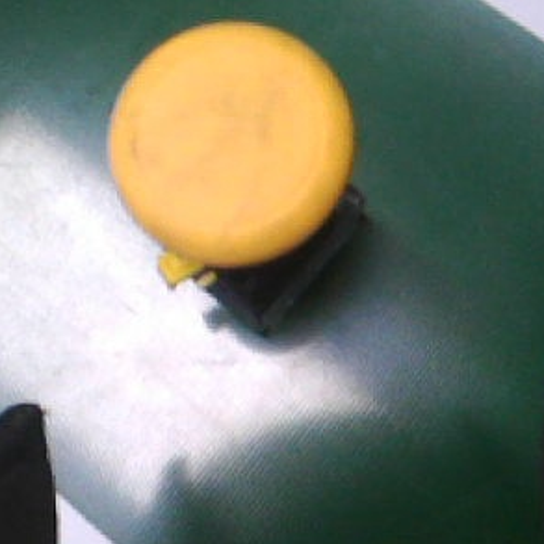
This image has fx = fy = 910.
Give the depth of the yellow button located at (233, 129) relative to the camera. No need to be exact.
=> Somewhere near 13 centimeters.
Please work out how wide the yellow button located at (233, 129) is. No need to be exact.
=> I'd say 4 centimeters.
